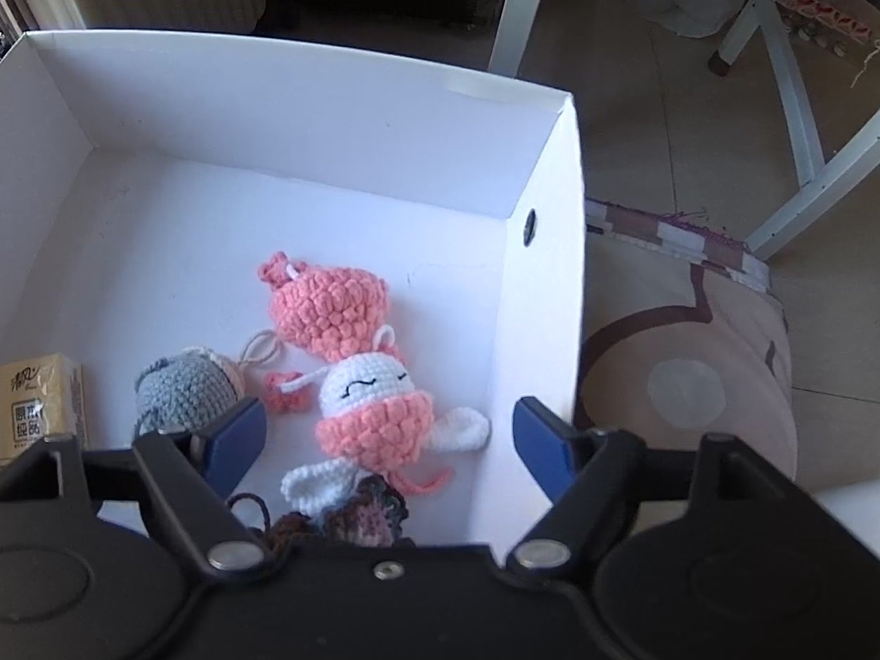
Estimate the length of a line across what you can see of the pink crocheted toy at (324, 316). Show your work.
True size ~ 4.4 cm
Endpoints: (317, 356), (335, 266)
Size in the image = sqrt((335 - 317)**2 + (356 - 266)**2) = 92 px
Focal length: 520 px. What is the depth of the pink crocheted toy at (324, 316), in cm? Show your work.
Distance = focal length * true size / size in the image = 520 * 4.4 / 92 = 24.9 cm
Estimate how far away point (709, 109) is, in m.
0.619
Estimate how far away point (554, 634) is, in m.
0.043
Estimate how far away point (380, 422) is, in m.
0.216
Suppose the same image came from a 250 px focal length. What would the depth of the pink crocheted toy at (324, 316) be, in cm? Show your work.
Distance = focal length * true size / size in the image = 250 * 4.4 / 92 = 12.0 cm
